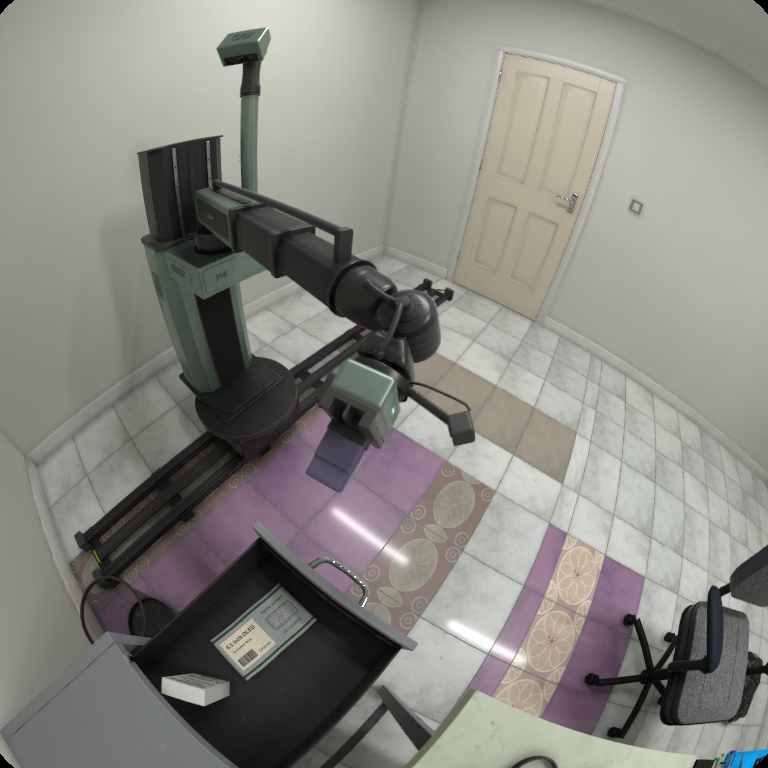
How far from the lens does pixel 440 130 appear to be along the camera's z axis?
74.82 inches

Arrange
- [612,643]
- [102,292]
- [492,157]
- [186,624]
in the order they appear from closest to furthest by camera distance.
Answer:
[186,624] < [612,643] < [102,292] < [492,157]

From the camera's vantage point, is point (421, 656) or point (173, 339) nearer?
point (421, 656)

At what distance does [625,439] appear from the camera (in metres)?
1.60

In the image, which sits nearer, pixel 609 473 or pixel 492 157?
pixel 609 473

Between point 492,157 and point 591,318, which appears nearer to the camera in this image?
point 492,157

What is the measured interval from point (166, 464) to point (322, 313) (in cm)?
135.4

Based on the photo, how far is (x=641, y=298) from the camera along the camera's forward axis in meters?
1.73

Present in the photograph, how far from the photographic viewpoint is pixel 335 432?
0.31 meters

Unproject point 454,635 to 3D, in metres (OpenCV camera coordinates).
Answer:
(0.246, 0.878, 0.864)

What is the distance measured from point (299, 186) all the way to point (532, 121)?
1.65 m

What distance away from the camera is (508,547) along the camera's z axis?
112.0 cm

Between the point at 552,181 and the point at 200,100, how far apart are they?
2.16 meters

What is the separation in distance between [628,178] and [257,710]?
9.173 ft

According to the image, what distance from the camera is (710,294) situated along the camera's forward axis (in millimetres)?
1333

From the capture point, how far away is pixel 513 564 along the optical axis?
1068 mm

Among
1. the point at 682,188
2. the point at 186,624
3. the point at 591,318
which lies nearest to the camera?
the point at 186,624

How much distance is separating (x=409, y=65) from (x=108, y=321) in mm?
2728

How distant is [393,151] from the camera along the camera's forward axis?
218.3 centimetres

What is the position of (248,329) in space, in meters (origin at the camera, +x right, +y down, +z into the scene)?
(-0.851, -0.342, 1.879)

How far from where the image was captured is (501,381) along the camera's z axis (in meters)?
1.82

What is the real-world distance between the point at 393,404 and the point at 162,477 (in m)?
1.28

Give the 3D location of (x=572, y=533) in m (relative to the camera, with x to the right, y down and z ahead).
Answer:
(0.849, 0.673, 1.168)
